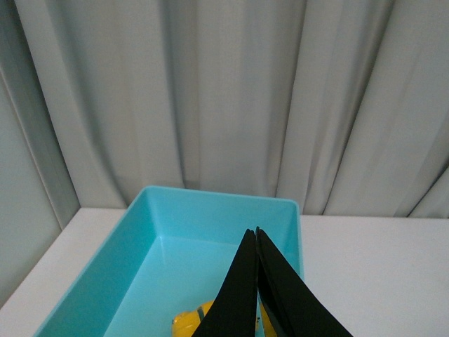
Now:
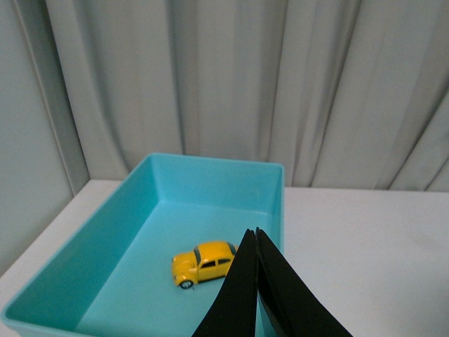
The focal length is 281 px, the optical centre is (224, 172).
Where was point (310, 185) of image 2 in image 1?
[323, 213]
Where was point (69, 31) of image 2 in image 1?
[49, 52]
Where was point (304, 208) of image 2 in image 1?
[319, 242]
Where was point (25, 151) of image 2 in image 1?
[1, 190]
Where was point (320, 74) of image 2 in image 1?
[340, 97]
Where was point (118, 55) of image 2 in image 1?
[107, 76]
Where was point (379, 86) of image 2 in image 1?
[406, 110]
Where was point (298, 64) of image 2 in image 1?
[315, 88]
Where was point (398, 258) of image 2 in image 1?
[429, 307]
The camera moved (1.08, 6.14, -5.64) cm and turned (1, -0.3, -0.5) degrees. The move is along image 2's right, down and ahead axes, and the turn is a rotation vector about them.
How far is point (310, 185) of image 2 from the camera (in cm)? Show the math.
Match in image 1: (323, 213)
Lens distortion: small
Corrected for the turn = (323, 213) rotated by (-1, 0.3, 0.5) degrees = (325, 219)
Parallax in y = 219 - 185 = 34 px
Pixels from centre = 219 - 172 = 47 px
Depth = (focal length × move down - pixels from centre × move ahead) / parallax = (281 × 6.14 - 47 × (-5.64)) / 34 = (1725.34 - (-265.08)) / 34 = 1990.42 / 34 = 58.5 cm
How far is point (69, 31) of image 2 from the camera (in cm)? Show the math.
Match in image 1: (49, 52)
Lens distortion: small
Corrected for the turn = (49, 52) rotated by (-1, 0.3, 0.5) degrees = (53, 57)
Parallax in y = 57 - 31 = 26 px
Pixels from centre = 57 - 172 = -115 px
Depth = (focal length × move down - pixels from centre × move ahead) / parallax = (281 × 6.14 - (-115) × (-5.64)) / 26 = (1725.34 - 648.6) / 26 = 1076.74 / 26 = 41.4 cm
